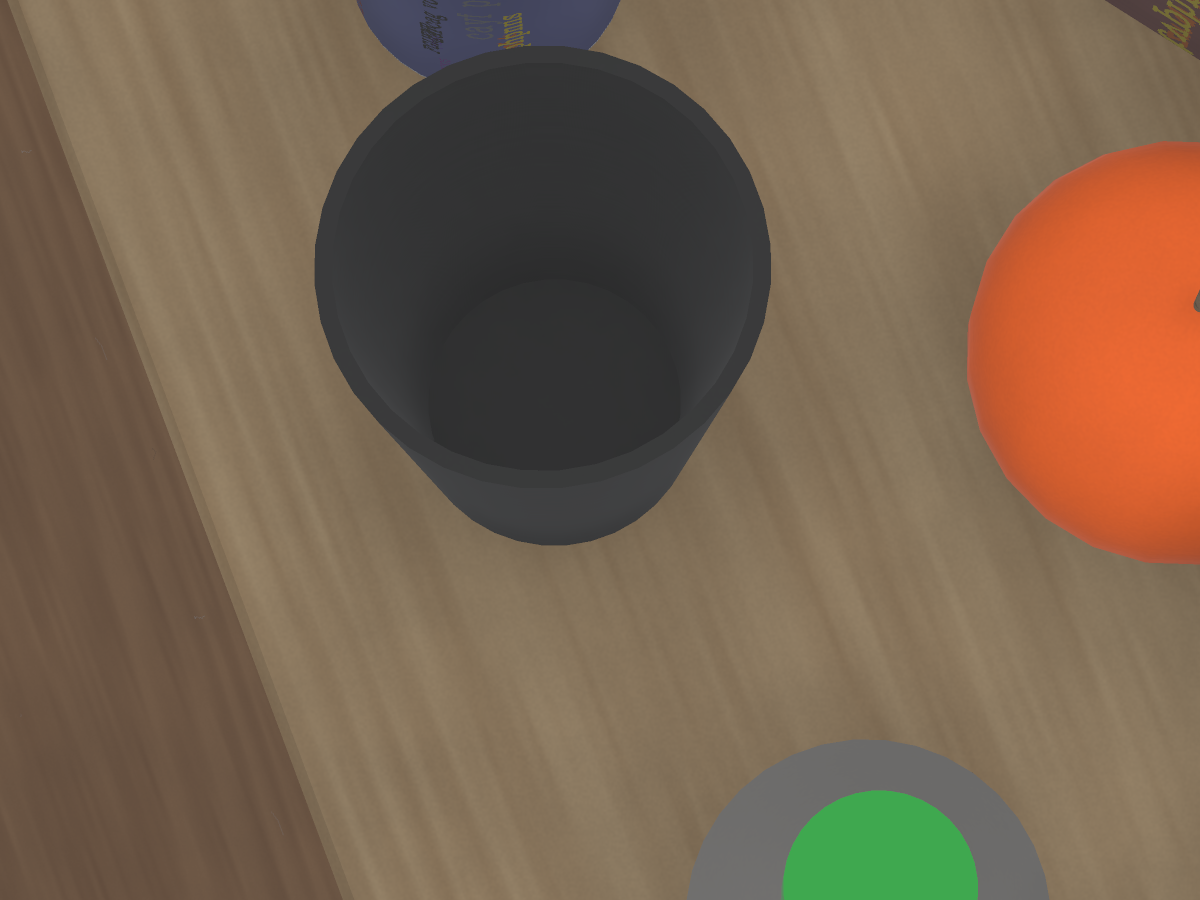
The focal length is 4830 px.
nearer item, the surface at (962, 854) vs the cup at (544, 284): the surface at (962, 854)
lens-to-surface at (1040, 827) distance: 887 mm
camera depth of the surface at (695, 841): 887 mm
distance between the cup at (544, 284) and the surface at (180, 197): 72 mm
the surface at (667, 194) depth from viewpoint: 843 mm
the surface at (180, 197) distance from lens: 914 mm
